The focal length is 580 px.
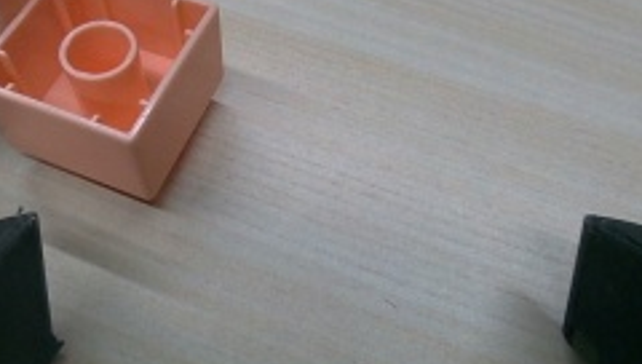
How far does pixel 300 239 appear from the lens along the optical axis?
10.7 cm

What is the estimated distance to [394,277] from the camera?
0.105 meters

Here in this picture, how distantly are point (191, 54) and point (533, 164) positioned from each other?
0.229ft

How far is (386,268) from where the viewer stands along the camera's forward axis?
0.347 feet

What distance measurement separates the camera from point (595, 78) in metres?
0.133

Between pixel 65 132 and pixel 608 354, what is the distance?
0.286 ft

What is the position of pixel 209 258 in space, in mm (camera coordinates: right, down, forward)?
(-20, 14, 103)

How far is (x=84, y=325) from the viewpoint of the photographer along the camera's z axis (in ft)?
0.311

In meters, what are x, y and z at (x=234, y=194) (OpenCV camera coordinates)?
(-0.017, 0.002, 0.110)

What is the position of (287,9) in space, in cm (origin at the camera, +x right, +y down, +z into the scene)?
(-0.8, -4.0, 13.5)

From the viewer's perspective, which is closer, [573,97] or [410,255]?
[410,255]

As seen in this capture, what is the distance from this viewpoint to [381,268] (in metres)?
0.106

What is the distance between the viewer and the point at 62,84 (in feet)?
0.355

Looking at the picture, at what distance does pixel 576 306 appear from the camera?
9.5 cm

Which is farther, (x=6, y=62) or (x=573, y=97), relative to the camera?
(x=573, y=97)

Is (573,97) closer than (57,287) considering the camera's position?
No

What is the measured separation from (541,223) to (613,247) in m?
0.033

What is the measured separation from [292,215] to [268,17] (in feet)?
0.166

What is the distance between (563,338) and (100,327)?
0.079 metres

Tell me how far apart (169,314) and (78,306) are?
1.6 cm

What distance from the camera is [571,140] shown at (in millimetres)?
124
